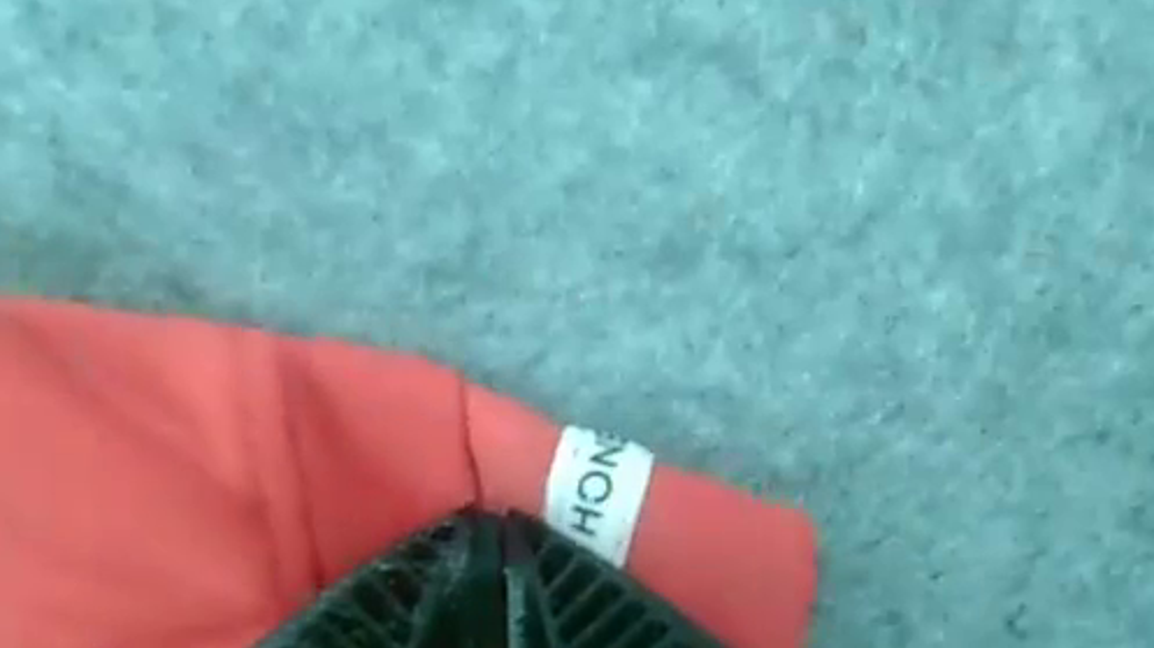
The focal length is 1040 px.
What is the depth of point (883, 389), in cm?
12.1
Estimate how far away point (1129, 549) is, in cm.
12.7
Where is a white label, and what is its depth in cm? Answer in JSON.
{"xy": [597, 493], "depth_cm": 12.2}
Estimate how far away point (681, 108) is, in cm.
11.2
